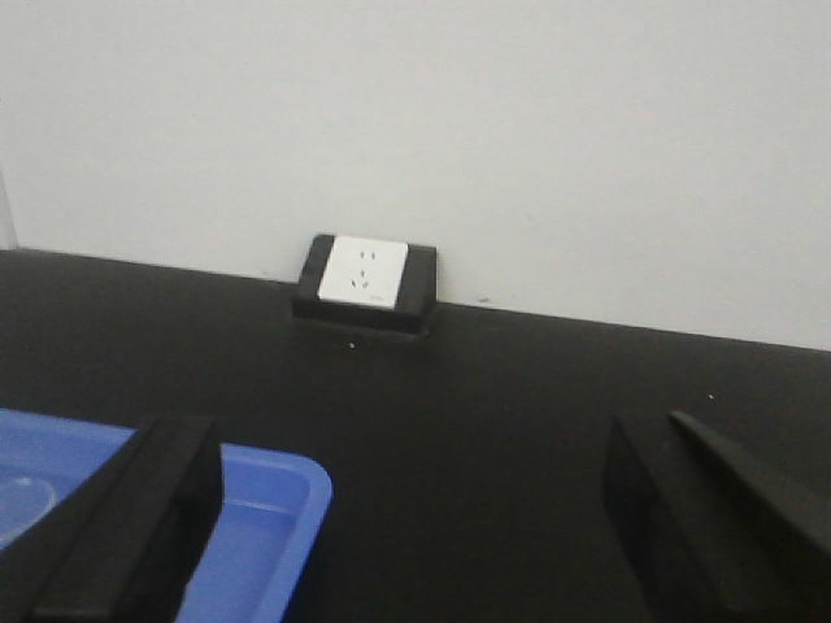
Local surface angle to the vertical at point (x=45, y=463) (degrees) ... 26
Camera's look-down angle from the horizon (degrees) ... 27
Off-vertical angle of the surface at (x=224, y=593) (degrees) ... 89
